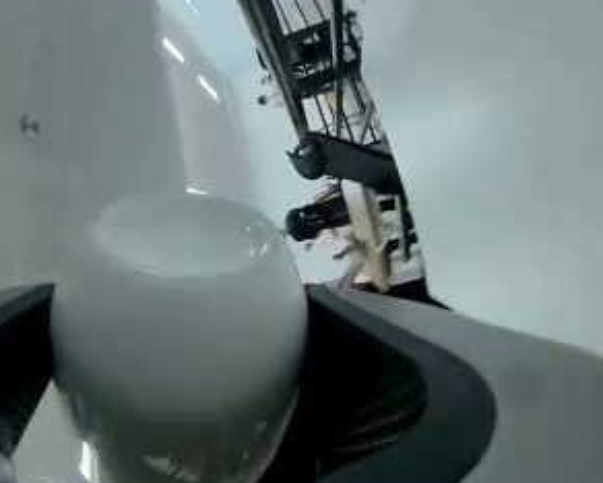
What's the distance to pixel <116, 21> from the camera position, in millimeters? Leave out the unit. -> 2572
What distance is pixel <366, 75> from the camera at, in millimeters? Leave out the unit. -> 844
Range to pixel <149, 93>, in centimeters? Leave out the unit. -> 268.2
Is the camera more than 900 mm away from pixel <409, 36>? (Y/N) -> N.
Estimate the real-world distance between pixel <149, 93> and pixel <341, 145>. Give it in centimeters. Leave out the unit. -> 238.5
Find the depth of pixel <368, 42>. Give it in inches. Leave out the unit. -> 27.3
